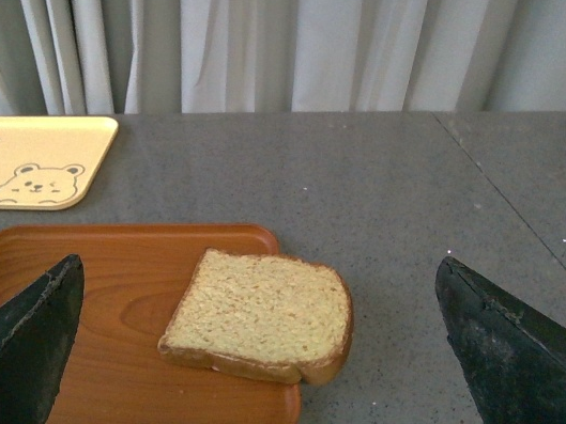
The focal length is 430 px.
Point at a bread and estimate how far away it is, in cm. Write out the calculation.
Location: (269, 317)
Endpoints: (181, 300), (351, 332)
Apparent size = sqrt((351 - 181)^2 + (332 - 300)^2) = 173 px
Physical size ≈ 14.3 cm
Depth = focal length * physical size / apparent size = 430 * 14.3 / 173 = 35.5 cm
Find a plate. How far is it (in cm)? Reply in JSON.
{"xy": [140, 266], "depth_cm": 42.9}
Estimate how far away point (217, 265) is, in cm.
40.1
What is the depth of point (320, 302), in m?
0.349
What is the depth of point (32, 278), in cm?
41.7
